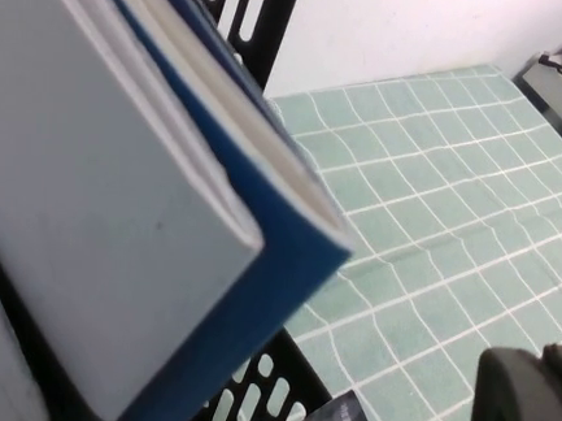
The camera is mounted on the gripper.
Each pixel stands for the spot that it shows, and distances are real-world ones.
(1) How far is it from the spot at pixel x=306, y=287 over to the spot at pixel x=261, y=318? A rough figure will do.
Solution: 8 millimetres.
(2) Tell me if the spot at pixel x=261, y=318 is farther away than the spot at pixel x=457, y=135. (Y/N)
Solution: N.
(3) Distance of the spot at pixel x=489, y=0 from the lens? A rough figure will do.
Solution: 891 millimetres.
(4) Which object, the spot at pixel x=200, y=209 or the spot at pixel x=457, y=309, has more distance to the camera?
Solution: The spot at pixel x=457, y=309.
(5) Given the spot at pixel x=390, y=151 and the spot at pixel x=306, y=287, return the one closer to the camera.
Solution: The spot at pixel x=306, y=287.
